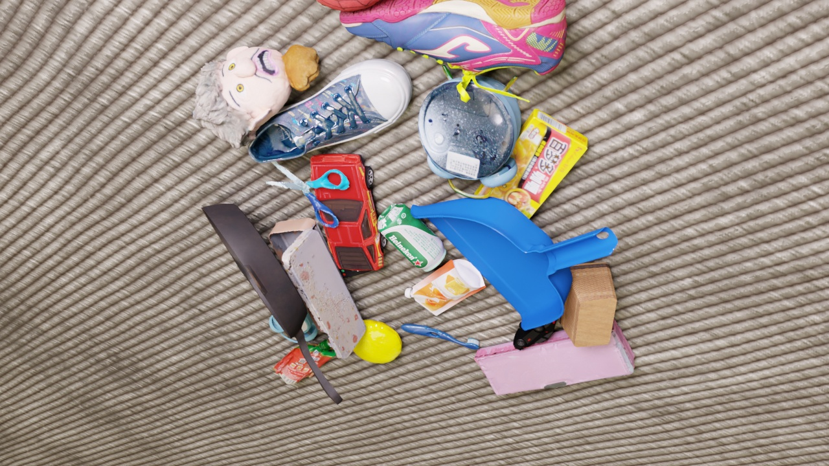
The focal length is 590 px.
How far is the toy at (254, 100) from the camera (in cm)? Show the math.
Endpoints: (214, 134), (312, 47)
Actual size ≈ 15.9 cm
Size in pixels = sqrt((312 - 214)^2 + (134 - 47)^2) = 131 px
Depth = focal length * actual size / size in pixels = 590 * 15.9 / 131 = 71.6 cm
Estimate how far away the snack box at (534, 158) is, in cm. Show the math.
Endpoints: (564, 124), (509, 203)
Actual size ≈ 12.0 cm
Size in pixels = sqrt((564 - 509)^2 + (203 - 124)^2) = 96 px
Depth = focal length * actual size / size in pixels = 590 * 12.0 / 96 = 73.8 cm
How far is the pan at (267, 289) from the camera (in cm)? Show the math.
Endpoints: (208, 206), (342, 400)
Actual size ≈ 35.0 cm
Size in pixels = sqrt((342 - 208)^2 + (400 - 206)^2) = 236 px
Depth = focal length * actual size / size in pixels = 590 * 35.0 / 236 = 87.5 cm
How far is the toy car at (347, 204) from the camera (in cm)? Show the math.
Endpoints: (340, 153), (355, 271)
Actual size ≈ 16.8 cm
Size in pixels = sqrt((355 - 340)^2 + (271 - 153)^2) = 119 px
Depth = focal length * actual size / size in pixels = 590 * 16.8 / 119 = 83.3 cm
